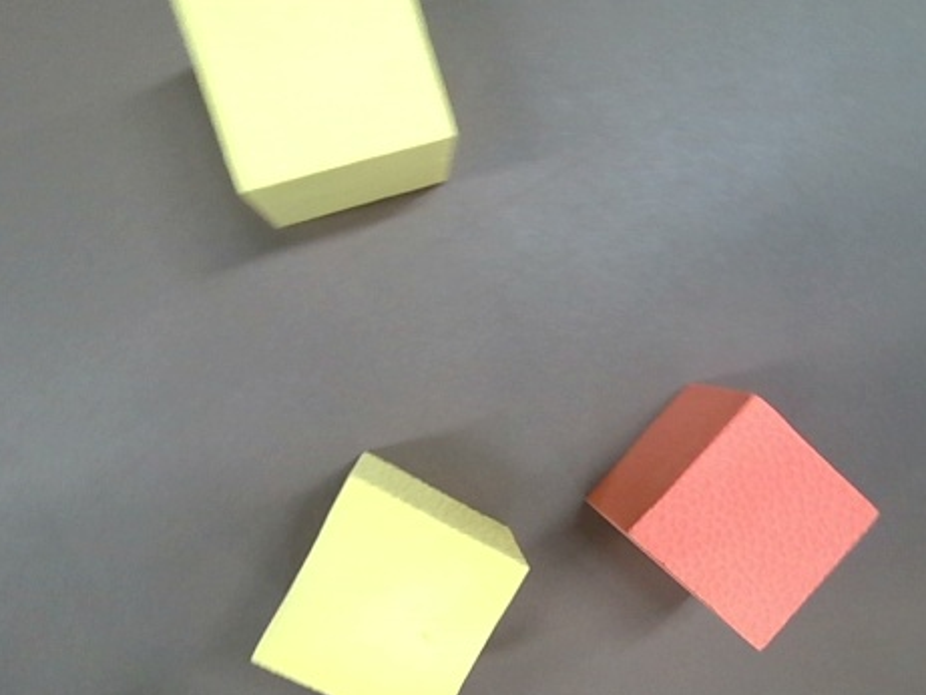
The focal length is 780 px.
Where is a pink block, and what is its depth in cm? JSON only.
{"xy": [720, 491], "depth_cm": 23.9}
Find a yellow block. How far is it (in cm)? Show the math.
Pixel: (318, 75)
Edges: (206, 101), (426, 35)
Apparent span = sqrt((426 - 206)**2 + (101 - 35)**2) = 230 px
Physical span ~ 6.0 cm
Distance from the camera = focal length * physical span / apparent span = 780 * 6.0 / 230 = 20.3 cm
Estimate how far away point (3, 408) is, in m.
0.259
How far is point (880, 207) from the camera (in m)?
0.302
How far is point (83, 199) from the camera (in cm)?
25.6
